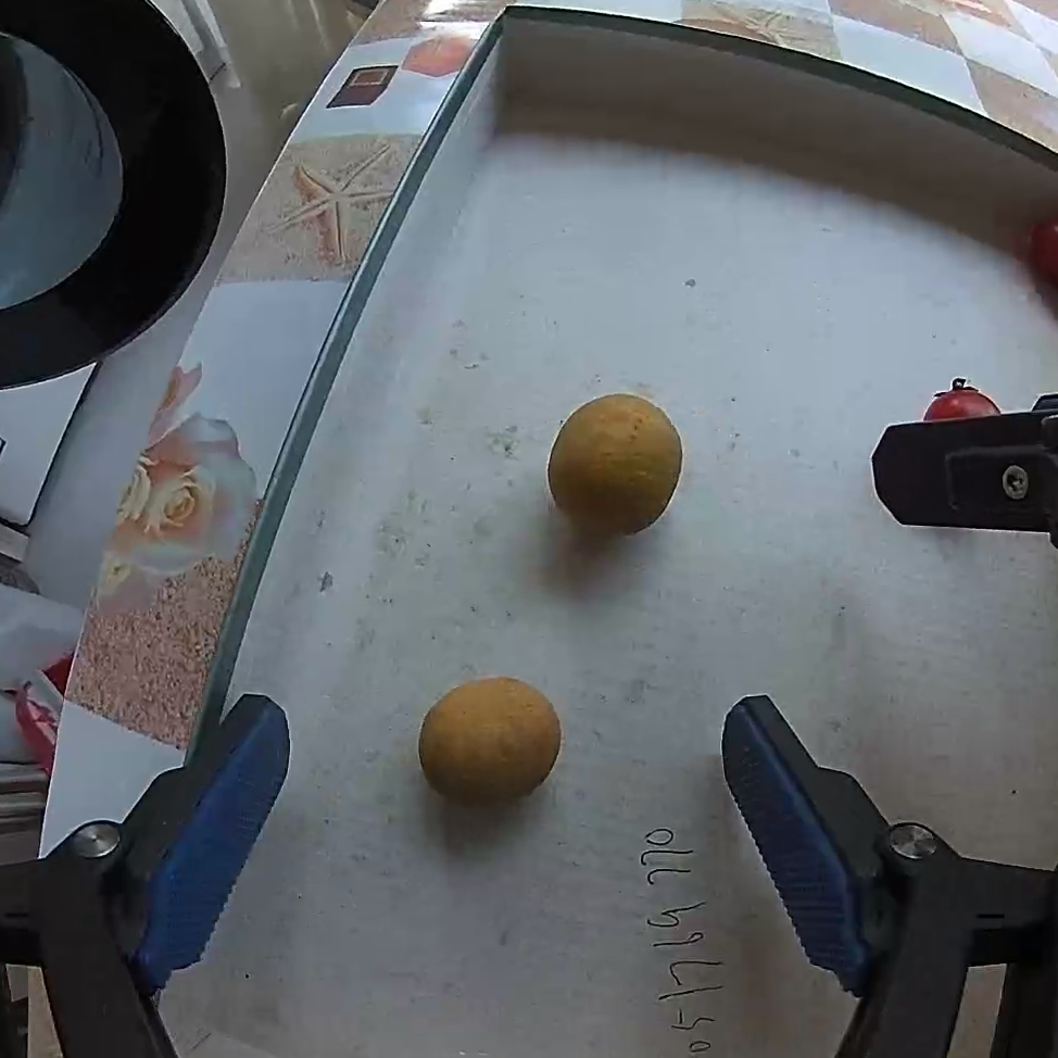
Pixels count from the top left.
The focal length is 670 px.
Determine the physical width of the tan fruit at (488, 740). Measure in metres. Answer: 0.025 m wide.
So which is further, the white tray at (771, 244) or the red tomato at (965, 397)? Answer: That would be the white tray.
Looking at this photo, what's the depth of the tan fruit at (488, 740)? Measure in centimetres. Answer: Approximately 11.1 cm.
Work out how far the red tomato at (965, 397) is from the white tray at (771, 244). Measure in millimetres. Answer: roughly 68 mm
